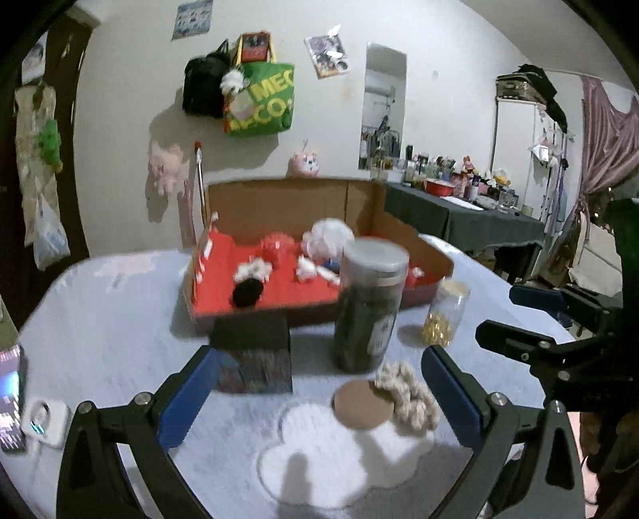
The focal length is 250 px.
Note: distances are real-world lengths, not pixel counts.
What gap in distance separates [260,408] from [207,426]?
0.173ft

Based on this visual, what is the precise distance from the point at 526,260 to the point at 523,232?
395mm

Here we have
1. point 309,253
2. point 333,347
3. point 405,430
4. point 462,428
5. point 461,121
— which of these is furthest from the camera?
point 461,121

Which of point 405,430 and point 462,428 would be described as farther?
point 405,430

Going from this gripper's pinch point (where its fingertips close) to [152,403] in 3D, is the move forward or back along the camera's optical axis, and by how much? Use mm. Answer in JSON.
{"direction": "back", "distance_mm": 71}

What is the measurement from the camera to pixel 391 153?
1.364m

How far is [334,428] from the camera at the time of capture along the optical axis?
0.182m

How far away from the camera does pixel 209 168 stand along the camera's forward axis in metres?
1.105

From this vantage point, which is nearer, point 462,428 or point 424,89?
point 462,428

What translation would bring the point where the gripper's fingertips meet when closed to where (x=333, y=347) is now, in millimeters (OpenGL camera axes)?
(15, -45, -140)

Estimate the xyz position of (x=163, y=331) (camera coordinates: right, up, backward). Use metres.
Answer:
(-0.198, -0.069, -0.259)

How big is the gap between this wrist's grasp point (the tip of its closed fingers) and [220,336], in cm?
10.0

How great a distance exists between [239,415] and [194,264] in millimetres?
198

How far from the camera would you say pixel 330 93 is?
1072mm

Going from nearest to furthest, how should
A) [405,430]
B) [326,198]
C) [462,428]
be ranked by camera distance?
[462,428]
[405,430]
[326,198]

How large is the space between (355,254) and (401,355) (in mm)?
143

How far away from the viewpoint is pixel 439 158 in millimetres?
1348

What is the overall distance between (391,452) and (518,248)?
186.7cm

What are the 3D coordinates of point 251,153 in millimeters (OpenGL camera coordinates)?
(-360, 653, -1138)

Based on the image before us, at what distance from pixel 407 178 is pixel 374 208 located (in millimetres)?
987

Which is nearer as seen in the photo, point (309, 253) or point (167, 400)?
point (167, 400)

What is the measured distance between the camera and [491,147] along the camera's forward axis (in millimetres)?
1516

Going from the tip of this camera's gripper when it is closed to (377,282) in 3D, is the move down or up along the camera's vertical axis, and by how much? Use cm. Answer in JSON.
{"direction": "up", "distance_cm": 3.1}

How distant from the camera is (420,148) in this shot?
4.537ft

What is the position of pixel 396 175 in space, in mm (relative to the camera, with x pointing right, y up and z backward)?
(463, 613, -1345)

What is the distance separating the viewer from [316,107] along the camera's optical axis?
3.611 feet

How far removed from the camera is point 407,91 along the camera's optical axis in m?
1.152
